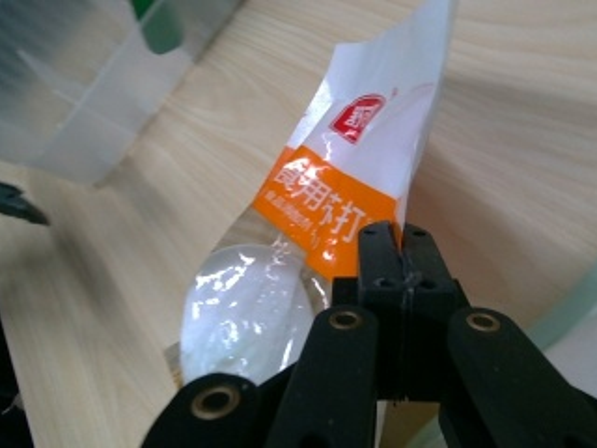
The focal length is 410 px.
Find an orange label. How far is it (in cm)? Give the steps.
Pixel: (314, 200)
Endpoints: (301, 247), (345, 173)
Size in the image = sqrt((345 - 301)**2 + (247 - 173)**2) = 86 px
Actual size ~ 3.3 cm
Distance = focal length * actual size / size in the image = 410 * 3.3 / 86 = 15.7 cm
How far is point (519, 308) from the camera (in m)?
0.150
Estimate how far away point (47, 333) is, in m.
0.288
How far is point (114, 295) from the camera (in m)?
0.269
